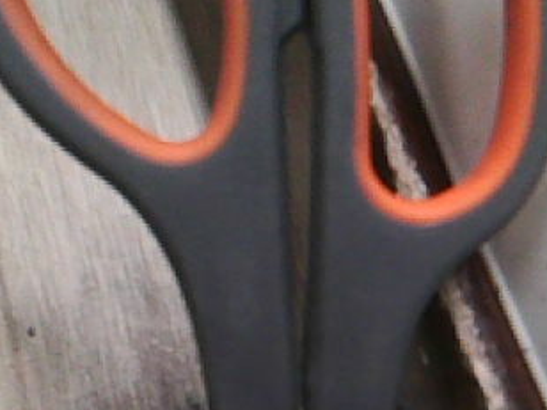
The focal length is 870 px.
Operator: How far away does the point at (162, 13) sit from the point where this was shot?
Robot: 25.1 cm
Operator: In this image, which is closer: the point at (144, 345) or the point at (166, 4)?
Robot: the point at (144, 345)
Operator: Roughly how far is the point at (144, 345) from the point at (2, 300) in the actual scene?
Robot: 3.2 cm
Operator: Say which is more distant from the camera: the point at (245, 391) or the point at (27, 362).
Robot: the point at (27, 362)
